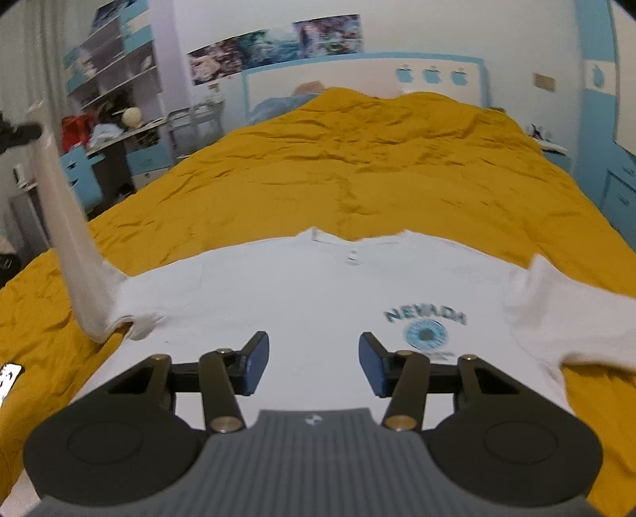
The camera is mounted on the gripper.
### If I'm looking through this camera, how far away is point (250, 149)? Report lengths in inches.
About 44.7in from the camera.

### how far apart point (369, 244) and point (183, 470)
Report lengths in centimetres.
roughly 45.9cm

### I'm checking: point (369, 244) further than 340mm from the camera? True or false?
True.

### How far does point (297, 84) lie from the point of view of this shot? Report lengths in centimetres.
Its depth is about 165.6cm.

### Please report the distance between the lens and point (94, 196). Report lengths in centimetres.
Estimated at 155.9cm.

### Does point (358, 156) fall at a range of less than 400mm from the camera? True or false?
False.

